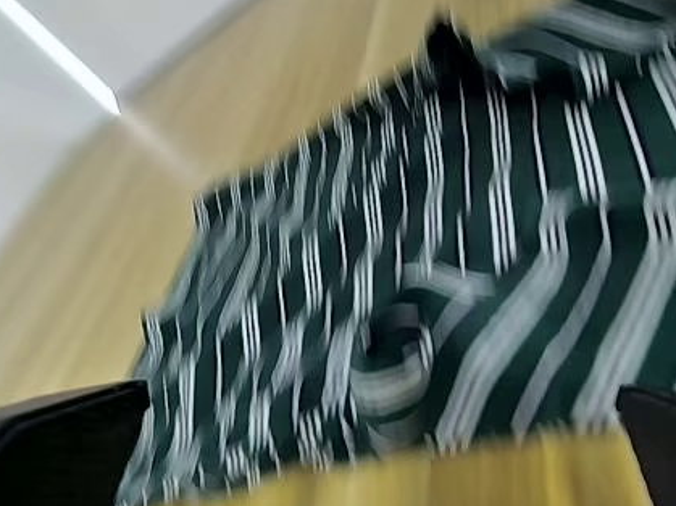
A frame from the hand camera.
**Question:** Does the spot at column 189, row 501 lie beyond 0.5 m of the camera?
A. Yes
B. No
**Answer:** B

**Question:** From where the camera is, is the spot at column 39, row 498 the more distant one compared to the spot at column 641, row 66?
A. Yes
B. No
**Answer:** B

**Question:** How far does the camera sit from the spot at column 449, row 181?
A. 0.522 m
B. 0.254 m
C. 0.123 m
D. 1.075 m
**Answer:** B

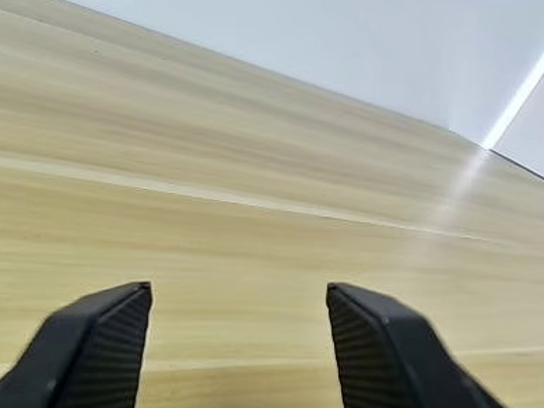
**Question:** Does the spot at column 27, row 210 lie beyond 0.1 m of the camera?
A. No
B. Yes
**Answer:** B

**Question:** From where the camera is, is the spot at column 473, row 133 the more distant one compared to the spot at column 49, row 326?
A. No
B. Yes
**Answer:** B

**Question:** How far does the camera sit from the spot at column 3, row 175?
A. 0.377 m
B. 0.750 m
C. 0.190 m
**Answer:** C

